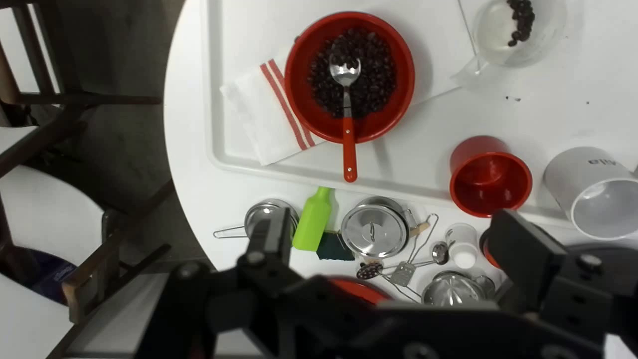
If the spoon @ (347, 122) were picked up and set down at the white shaker @ (462, 244), it would have traveled across the image to the right.
The red mug cup @ (490, 182) is the target; the vertical direction the spoon @ (347, 122) needs to travel in the image is down.
direction to move the green bottle @ (313, 219) to reach the red mug cup @ (490, 182), left or right: right
